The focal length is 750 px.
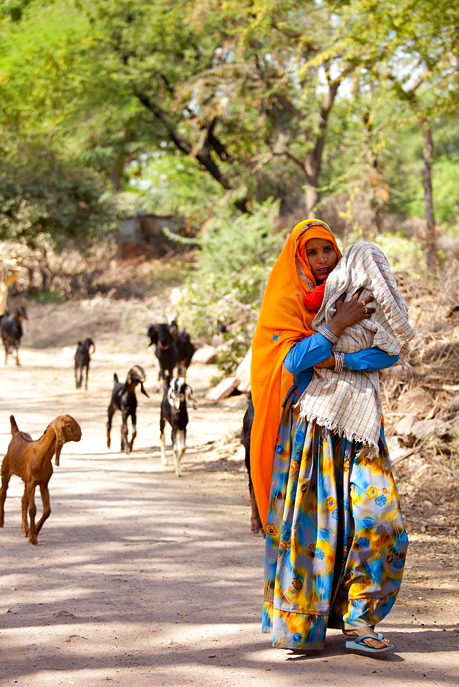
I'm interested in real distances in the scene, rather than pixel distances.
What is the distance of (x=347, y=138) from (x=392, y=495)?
24548mm

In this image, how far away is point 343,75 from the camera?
48.8 ft

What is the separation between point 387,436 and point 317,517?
4793 mm

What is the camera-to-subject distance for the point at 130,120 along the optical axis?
27.0 m

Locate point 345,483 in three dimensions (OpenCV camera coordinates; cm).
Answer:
(53, 64, 339)

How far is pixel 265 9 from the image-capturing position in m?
15.8

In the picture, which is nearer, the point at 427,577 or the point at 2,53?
the point at 427,577

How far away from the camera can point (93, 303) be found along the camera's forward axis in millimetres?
24078

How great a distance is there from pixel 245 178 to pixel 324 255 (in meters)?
19.1

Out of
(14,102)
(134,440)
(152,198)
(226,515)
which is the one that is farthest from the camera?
(152,198)

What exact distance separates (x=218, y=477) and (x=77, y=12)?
78.4 feet

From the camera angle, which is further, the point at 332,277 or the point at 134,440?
the point at 134,440

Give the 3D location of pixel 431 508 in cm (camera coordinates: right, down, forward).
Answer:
(180, 148, 669)

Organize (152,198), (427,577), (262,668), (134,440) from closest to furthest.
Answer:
(262,668), (427,577), (134,440), (152,198)

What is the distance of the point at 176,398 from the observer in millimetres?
7941

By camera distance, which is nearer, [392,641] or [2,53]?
[392,641]

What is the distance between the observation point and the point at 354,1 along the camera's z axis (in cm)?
1298

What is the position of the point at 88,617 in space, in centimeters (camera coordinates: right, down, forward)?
(-75, 146, 398)

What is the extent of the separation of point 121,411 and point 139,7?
64.4 ft

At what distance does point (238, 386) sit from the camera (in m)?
12.4

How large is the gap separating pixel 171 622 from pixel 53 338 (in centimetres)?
1784

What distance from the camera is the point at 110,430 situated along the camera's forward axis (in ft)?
29.8

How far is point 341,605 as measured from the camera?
340 cm
